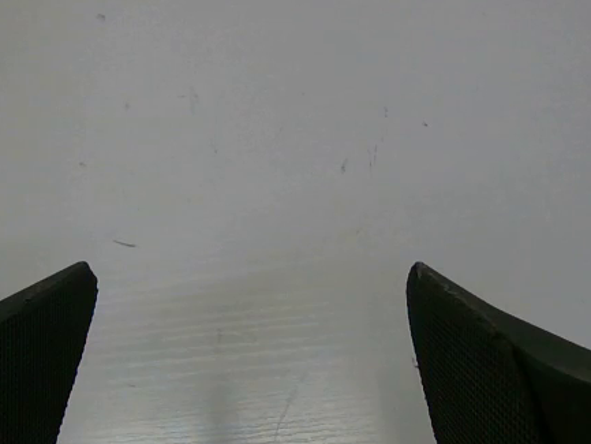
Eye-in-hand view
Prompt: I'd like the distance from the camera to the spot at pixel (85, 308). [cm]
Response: 13.8 cm

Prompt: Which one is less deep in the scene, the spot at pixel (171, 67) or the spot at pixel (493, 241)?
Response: The spot at pixel (493, 241)

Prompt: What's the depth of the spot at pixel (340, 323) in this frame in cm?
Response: 22.9 cm

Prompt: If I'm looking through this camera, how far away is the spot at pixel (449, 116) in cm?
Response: 27.5 cm

